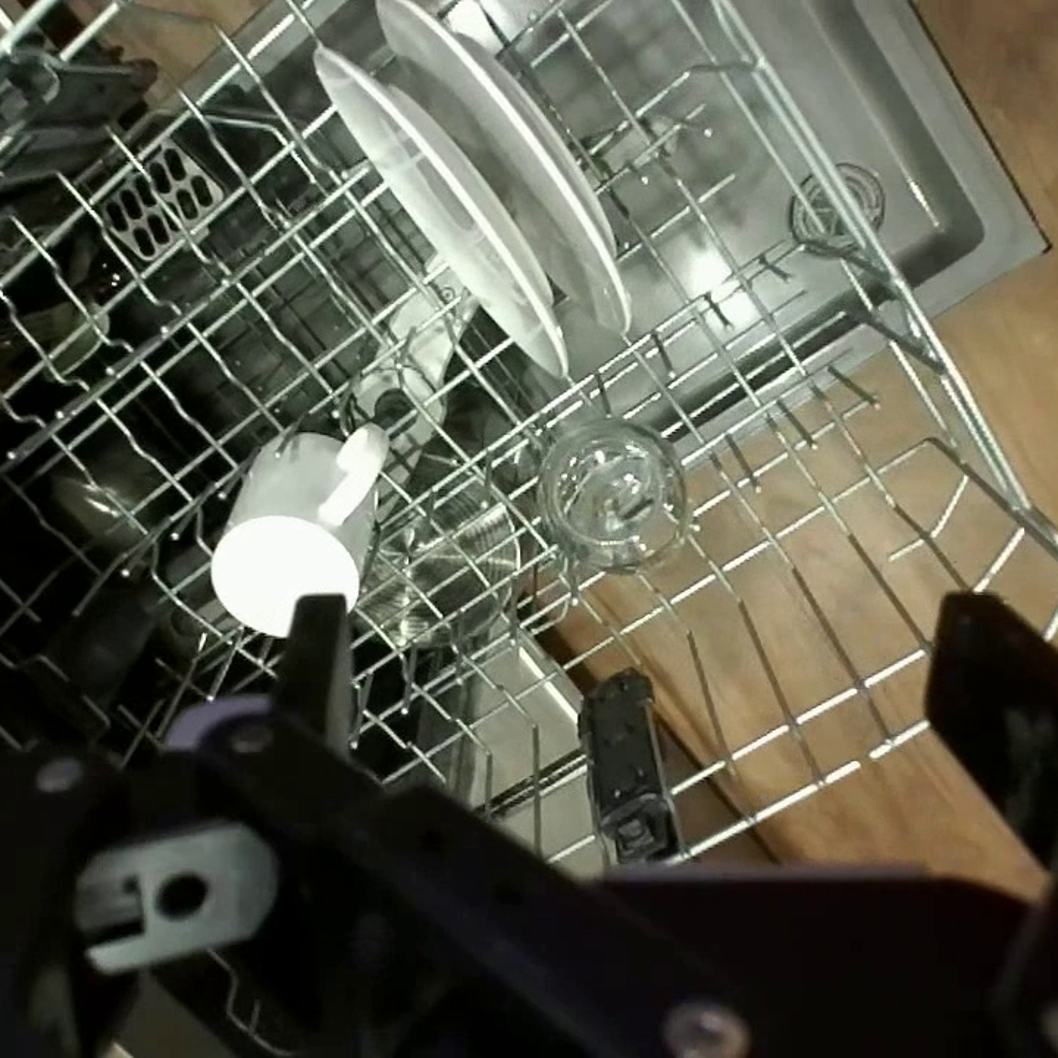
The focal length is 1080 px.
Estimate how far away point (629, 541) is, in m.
0.54
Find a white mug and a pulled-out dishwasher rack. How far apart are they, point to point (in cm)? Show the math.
White mug: at (278, 559), depth ≈ 57.9 cm
Pulled-out dishwasher rack: at (982, 431), depth ≈ 50.8 cm
Gap across the image ≈ 34.8 cm
Depth gap = 57.9 - 50.8 = 7.1 cm
Total distance = sqrt(gap across the image^2 + depth gap^2) = sqrt(34.8^2 + 7.1^2) = 35.5 cm
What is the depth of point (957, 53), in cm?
108.7
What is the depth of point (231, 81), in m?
0.63
